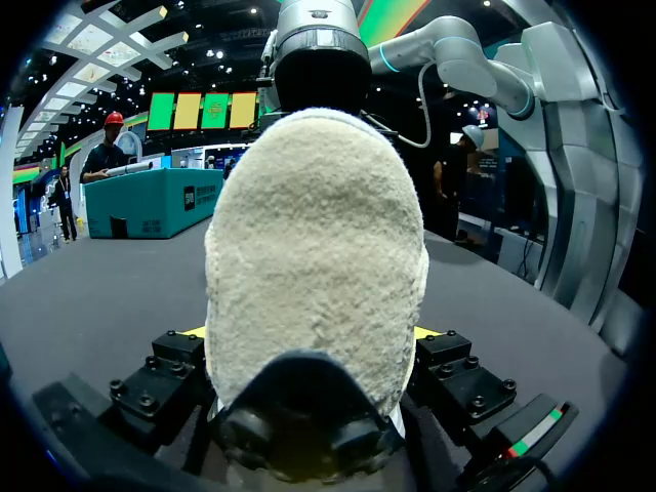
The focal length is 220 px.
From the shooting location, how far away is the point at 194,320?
14.9cm

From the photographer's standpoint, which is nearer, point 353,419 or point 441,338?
point 353,419

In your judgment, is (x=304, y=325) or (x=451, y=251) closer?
(x=304, y=325)

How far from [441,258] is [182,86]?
6388 mm

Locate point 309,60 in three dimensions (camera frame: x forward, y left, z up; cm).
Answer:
(9.9, 0.8, 11.6)

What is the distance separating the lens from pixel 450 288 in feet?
0.730

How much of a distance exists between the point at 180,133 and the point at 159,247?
560.4 centimetres

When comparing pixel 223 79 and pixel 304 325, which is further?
pixel 223 79

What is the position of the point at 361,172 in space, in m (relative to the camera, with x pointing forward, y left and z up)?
(0.054, -0.010, 0.019)

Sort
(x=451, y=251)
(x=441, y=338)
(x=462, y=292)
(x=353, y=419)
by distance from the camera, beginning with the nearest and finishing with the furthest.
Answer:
(x=353, y=419), (x=441, y=338), (x=462, y=292), (x=451, y=251)

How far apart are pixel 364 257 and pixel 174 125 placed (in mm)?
6052

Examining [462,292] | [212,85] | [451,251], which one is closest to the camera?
[462,292]

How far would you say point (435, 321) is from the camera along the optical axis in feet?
0.540

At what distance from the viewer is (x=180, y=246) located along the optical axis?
319 mm

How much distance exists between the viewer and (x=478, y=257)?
33.5 cm

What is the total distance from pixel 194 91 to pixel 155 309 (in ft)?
20.201

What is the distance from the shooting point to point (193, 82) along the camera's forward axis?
361.5cm

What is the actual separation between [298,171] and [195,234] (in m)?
0.426

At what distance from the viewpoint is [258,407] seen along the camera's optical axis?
1.65 inches

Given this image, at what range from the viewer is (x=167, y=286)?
192 mm

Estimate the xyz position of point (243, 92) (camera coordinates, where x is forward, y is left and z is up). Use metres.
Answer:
(4.270, 1.984, 3.896)

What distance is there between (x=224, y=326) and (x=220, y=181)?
0.692 m

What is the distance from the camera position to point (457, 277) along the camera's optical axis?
0.253 metres
